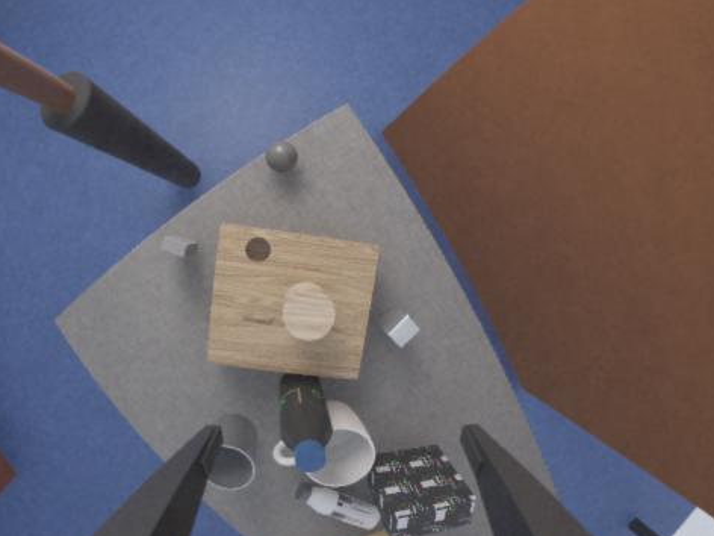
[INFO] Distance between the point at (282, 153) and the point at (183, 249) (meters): 0.158 meters
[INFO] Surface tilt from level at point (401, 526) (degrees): 0 degrees
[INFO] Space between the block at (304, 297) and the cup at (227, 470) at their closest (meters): 0.094 meters
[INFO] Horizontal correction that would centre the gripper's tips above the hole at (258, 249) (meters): 0.076 meters
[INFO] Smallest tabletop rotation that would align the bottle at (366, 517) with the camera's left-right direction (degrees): 33 degrees
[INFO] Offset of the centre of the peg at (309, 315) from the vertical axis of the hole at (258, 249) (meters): 0.082 meters
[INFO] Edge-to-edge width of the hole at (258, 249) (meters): 0.029 meters
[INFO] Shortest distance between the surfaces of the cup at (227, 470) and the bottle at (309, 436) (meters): 0.059 meters
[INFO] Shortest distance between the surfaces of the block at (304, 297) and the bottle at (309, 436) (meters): 0.013 meters
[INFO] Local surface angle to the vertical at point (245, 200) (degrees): 90 degrees
